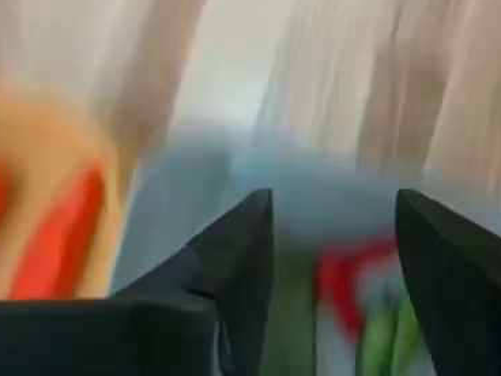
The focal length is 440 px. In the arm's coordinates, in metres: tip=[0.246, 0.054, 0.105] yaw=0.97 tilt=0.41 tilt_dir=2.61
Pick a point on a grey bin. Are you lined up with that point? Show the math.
Grey bin: at (195, 180)
Where the gripper would land: (322, 186)
Error right in the picture ≈ -0.064 m
Error up in the picture ≈ 0.003 m
Picture right, in the arm's axes = (cos(yaw), sin(yaw)) = (cos(0.97), sin(0.97)) = (0.565, 0.825)
Picture up, in the arm's axes = (-sin(yaw), cos(yaw)) = (-0.825, 0.565)
Move = error right × picture right + error up × picture up = -0.064 × (0.565, 0.825) + 0.003 × (-0.825, 0.565) = (-0.039, -0.051) m
Target = tip + move = (0.246, 0.054) + (-0.039, -0.051) = (0.207, 0.003) m
Distance to move = √((-0.039)² + (-0.051)²) = 0.064 m
Lined up (within 0.02 m)? 0.064 ≥ 0.02, so no
